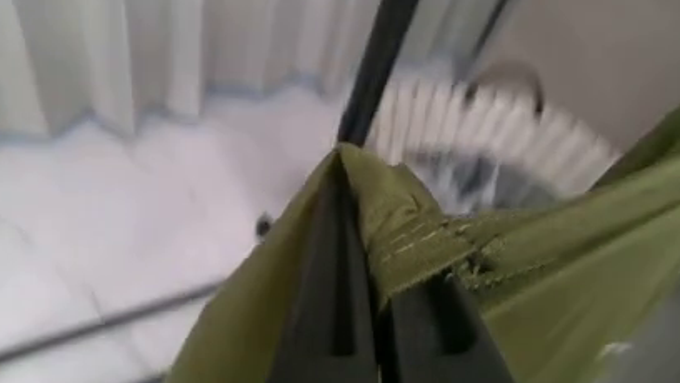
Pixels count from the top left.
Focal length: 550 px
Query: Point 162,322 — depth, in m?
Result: The depth is 1.035 metres.
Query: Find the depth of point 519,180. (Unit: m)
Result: About 1.101 metres.
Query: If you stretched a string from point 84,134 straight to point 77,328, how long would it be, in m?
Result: Somewhere around 0.532 metres.
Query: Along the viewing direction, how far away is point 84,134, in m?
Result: Maybe 1.304 metres.
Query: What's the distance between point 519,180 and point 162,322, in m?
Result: Just about 0.763 metres.
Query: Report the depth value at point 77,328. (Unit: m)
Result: Depth: 0.984 metres.
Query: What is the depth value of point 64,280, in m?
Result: Around 1.043 metres.
